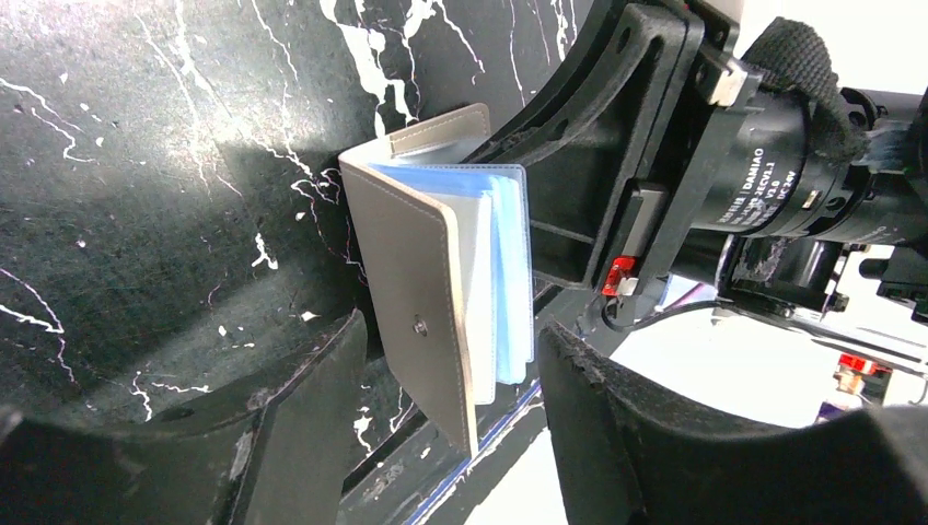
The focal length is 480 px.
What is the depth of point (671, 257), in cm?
17.0
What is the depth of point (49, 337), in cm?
13.4
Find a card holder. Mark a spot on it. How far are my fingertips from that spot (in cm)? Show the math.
Where the fingertips would meet: pixel (448, 323), depth ≈ 14.9 cm
Card holder: pixel (439, 213), depth ≈ 13.6 cm
Forward = object depth − fingertip depth = 13.6 − 14.9 = -1.3 cm
Right of the fingertips ≈ -0.2 cm
Down from the fingertips ≈ -3.3 cm
Straight-line distance = √(forward² + right² + down²) = √((-1.3)² + (-0.2)² + (-3.3)²) = 3.6 cm
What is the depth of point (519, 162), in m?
0.170
